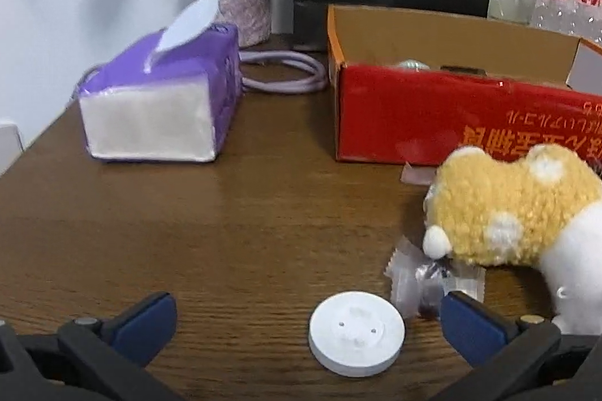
Q1. How wide does the white disc at pixel [356, 334] measure?
a: 1.8 centimetres b: 1.2 centimetres c: 2.7 centimetres d: 4.0 centimetres
A1. d

Q2. If I drew a straight line from the white disc at pixel [356, 334] to the plush toy at pixel [544, 211], how long would it be?
a: 10.6 centimetres b: 6.1 centimetres
A2. a

Q3. The purple tissue pack at pixel [167, 107] is how far from the camera?
a: 5.8 centimetres b: 12.5 centimetres c: 26.8 centimetres d: 57.5 centimetres
A3. c

Q4. Which would the camera see as farther away: the cardboard box at pixel [377, 127] or the white disc at pixel [356, 334]?
a: the white disc b: the cardboard box
A4. b

Q5. So how far away from us is the plush toy at pixel [544, 211] in this picture?
a: 39.5 centimetres b: 26.7 centimetres c: 18.0 centimetres d: 12.2 centimetres
A5. c

